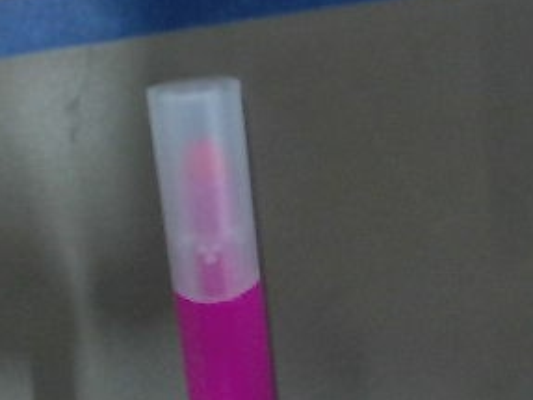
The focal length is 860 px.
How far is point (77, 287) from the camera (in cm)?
15.4
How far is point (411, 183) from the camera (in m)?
0.151
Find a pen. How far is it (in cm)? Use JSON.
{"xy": [195, 116], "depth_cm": 14.4}
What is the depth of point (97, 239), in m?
0.152
